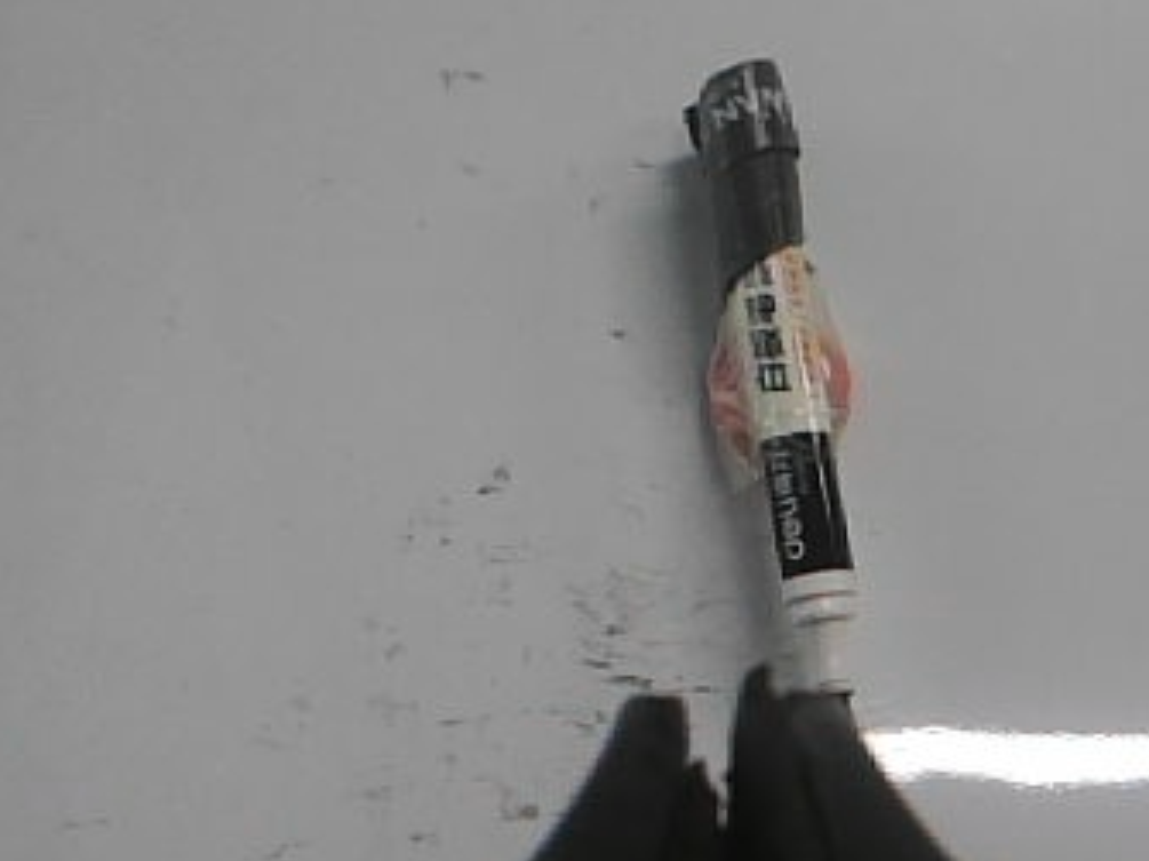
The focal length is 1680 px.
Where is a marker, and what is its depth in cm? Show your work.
Pixel: (780, 379)
Edge pixels: (712, 383), (848, 372)
Span in pixels = √((848 - 712)² + (383 - 372)²) = 136 px
Actual span ≈ 2.8 cm
Depth = focal length · actual span / span in pixels = 1680 · 2.8 / 136 = 34.6 cm
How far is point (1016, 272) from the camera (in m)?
0.364
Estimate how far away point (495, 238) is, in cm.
36.5
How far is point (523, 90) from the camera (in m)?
0.373
